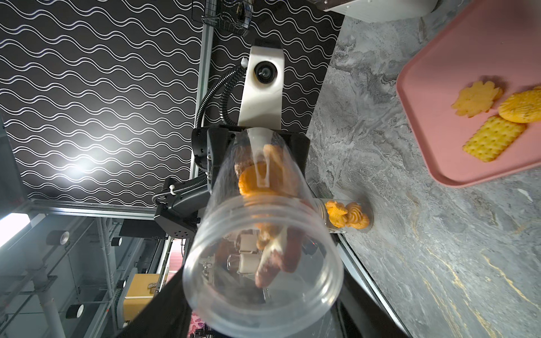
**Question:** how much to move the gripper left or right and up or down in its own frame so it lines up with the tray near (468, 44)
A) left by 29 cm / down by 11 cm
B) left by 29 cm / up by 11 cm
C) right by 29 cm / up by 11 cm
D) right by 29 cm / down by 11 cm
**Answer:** C) right by 29 cm / up by 11 cm

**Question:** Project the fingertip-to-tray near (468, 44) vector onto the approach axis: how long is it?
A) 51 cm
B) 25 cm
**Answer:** B) 25 cm

